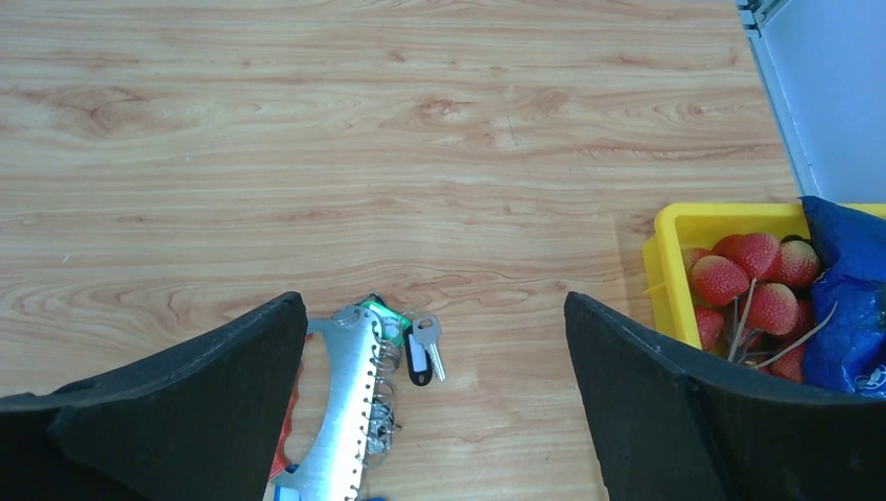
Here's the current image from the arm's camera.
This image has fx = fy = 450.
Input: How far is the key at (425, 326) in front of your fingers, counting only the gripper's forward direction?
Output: Around 10.6 centimetres forward.
